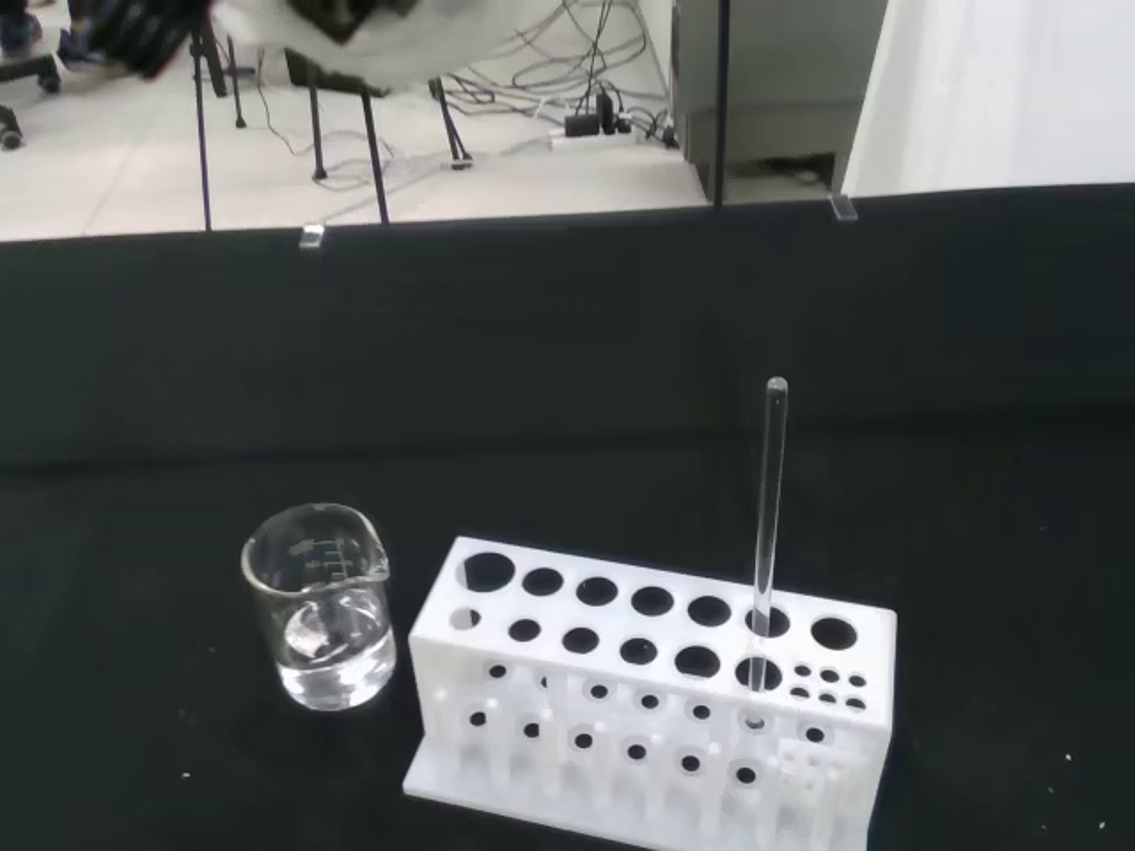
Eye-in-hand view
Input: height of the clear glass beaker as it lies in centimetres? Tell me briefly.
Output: Its top is 9.9 cm up.
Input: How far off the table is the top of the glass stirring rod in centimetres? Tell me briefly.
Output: Its top is 24.3 cm up.
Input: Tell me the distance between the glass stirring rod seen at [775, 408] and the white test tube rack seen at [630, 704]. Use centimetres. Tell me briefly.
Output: roughly 17.8 cm
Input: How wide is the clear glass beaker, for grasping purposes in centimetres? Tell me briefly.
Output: Approximately 6.4 cm.
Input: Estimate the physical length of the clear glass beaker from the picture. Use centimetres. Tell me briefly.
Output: About 11.2 cm.
